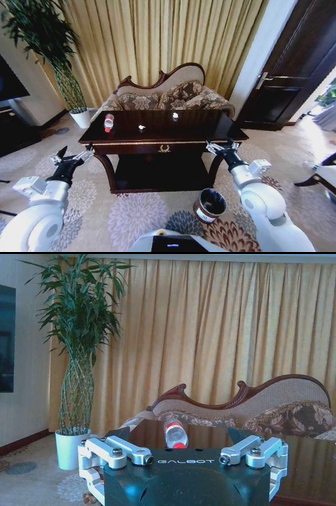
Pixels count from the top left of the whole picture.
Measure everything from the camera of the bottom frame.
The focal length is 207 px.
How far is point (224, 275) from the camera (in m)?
2.439
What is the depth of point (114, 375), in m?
2.635
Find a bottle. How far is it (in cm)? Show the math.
Position in the image: (176, 434)
Opposite edges: (165, 435), (185, 432)
Size in the image = √((185 - 165)² + (435 - 432)²) = 20 px
Real size ≈ 6.0 cm
Depth = focal length · real size / size in the image = 207 · 6.0 / 20 = 62.1 cm
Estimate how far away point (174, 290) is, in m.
2.509
